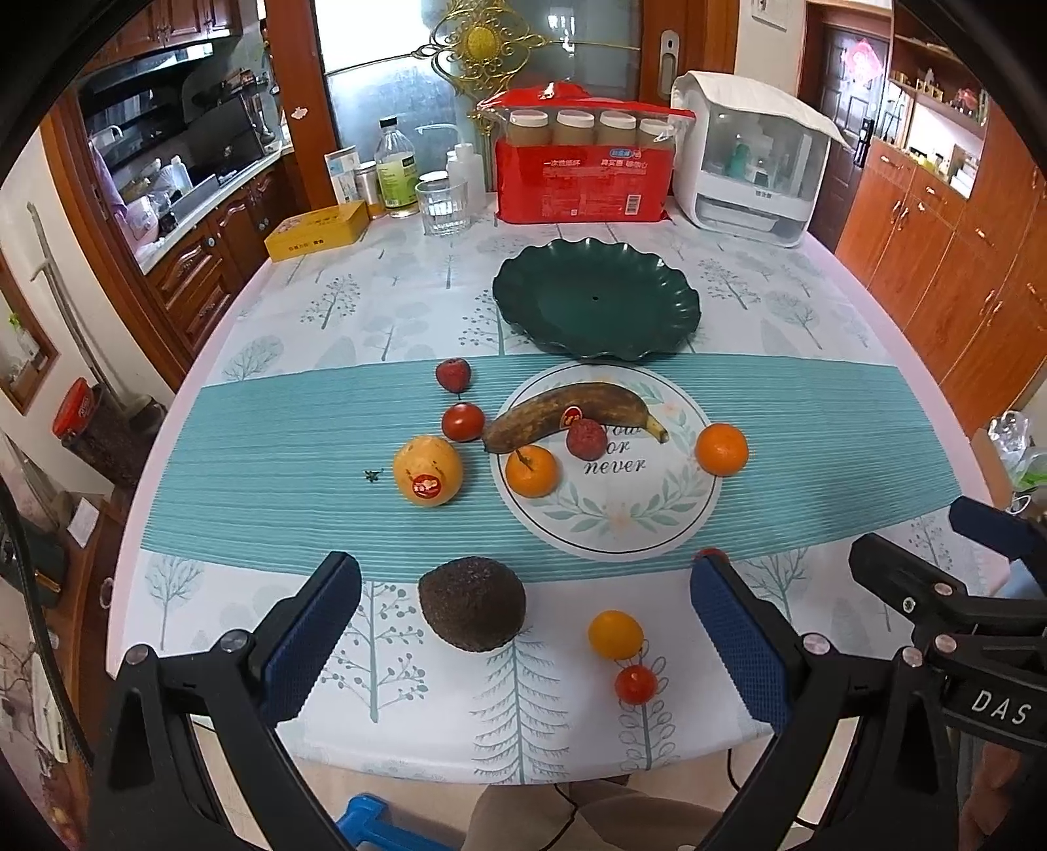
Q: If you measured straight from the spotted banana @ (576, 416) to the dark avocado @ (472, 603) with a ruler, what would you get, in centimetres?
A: Looks like 17.9 cm.
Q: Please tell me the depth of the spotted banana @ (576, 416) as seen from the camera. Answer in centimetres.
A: The depth is 33.3 cm.
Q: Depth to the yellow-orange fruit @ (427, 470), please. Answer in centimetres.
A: Depth: 27.6 cm.
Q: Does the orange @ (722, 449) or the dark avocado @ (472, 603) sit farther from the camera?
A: My answer is the orange.
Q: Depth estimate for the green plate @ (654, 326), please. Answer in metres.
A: 0.424 m or so.
